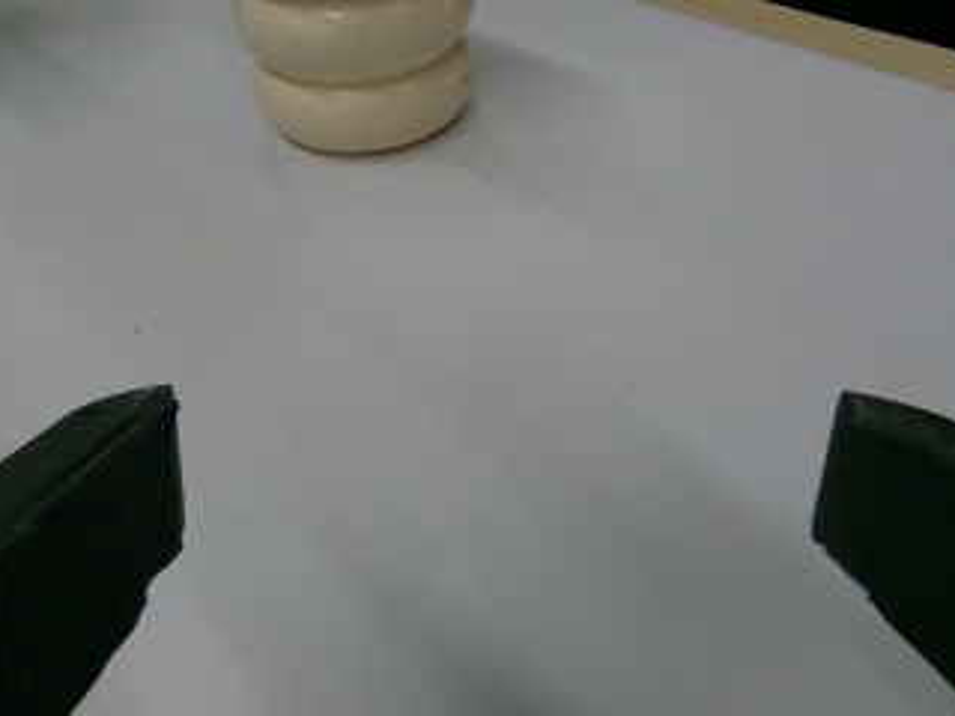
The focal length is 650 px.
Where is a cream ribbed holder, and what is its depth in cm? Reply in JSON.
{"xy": [365, 61], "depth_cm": 25.3}
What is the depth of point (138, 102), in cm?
33.6
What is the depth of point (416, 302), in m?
0.229
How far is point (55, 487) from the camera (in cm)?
6.3
